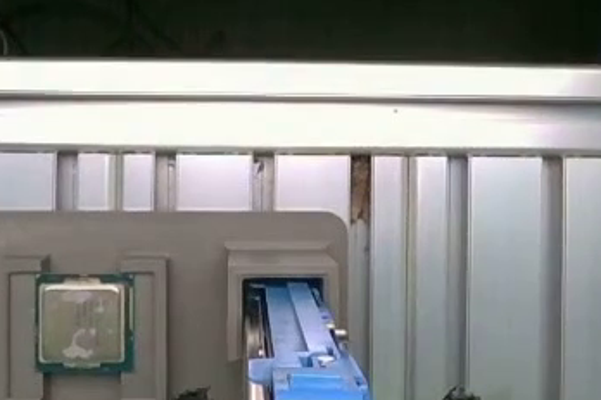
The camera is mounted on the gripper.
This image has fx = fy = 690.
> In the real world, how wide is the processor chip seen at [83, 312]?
In reality, the processor chip seen at [83, 312] is 3.6 cm wide.
